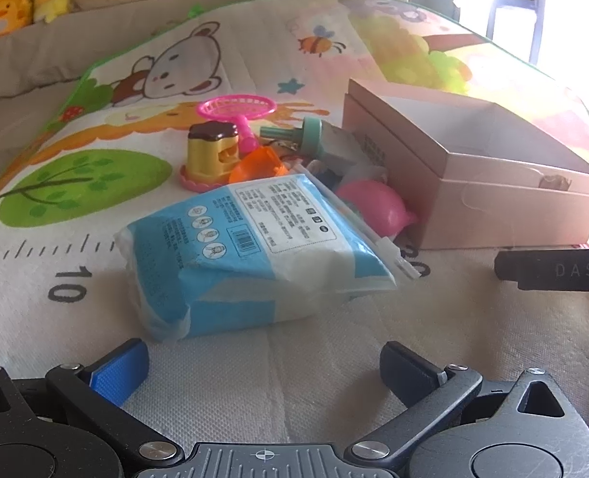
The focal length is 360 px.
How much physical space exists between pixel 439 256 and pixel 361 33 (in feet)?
1.67

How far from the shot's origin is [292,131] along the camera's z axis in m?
0.26

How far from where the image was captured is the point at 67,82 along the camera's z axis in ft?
3.36

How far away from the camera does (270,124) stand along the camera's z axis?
0.33 m

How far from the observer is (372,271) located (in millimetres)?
157

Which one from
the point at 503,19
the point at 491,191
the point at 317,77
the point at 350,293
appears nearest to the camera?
the point at 350,293

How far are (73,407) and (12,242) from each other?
197 millimetres

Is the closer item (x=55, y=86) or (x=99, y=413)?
(x=99, y=413)

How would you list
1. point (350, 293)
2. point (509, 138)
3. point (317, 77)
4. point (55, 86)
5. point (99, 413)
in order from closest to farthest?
point (99, 413)
point (350, 293)
point (509, 138)
point (317, 77)
point (55, 86)

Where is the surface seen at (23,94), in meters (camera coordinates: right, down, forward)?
(-0.998, -0.570, 0.989)

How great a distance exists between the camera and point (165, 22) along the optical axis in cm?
103.3

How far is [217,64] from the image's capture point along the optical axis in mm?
622

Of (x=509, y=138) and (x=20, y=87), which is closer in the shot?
(x=509, y=138)

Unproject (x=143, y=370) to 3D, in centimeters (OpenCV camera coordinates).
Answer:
(-5.9, 5.2, 12.7)

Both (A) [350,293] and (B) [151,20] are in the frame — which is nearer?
(A) [350,293]

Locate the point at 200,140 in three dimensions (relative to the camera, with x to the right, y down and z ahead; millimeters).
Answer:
(-69, -73, 254)

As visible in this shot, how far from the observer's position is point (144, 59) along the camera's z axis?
0.68 m

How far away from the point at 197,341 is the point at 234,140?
0.16m

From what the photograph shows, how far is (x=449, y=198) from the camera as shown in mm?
215

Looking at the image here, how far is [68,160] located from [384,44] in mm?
527

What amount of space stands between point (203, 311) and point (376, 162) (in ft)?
0.63

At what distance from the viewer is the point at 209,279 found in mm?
140

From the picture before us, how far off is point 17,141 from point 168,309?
80.8cm
